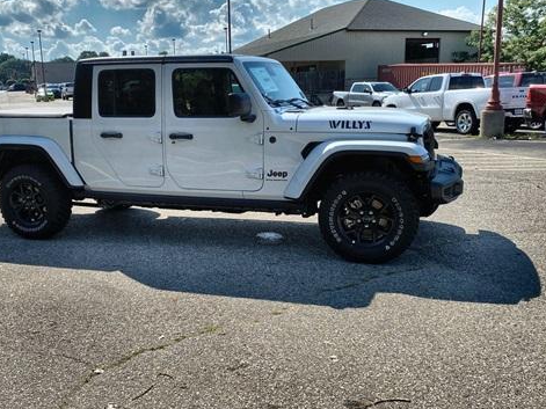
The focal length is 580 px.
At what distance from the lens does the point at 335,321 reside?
13.7 ft

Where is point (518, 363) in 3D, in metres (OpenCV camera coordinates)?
(1.47, 0.95, 3.60)

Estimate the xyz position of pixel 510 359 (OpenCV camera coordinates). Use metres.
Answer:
(1.44, 0.94, 3.64)

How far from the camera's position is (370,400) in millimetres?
3165

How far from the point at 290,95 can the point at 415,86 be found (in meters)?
14.0

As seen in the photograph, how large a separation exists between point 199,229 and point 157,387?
3.69 meters

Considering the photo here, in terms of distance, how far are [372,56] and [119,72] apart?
3816 cm

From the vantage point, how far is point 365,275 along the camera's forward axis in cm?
516

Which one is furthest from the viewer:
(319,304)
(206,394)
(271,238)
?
(271,238)

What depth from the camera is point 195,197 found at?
5.90 m

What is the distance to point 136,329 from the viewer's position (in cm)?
404

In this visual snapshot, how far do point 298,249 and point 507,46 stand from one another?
36859 millimetres

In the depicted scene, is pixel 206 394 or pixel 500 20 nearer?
pixel 206 394

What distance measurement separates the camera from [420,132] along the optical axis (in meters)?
5.23

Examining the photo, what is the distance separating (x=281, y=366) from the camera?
11.6ft

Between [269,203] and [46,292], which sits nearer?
[46,292]

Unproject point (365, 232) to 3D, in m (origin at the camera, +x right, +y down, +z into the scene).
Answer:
(0.85, 0.26, 5.47)

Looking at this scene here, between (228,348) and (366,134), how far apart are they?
2.45 m

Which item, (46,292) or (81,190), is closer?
(46,292)

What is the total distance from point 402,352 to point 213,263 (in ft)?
7.62

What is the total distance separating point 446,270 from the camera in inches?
209

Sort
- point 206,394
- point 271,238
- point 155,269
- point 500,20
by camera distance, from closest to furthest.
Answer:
point 206,394
point 155,269
point 271,238
point 500,20

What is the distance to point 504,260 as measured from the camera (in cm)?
560
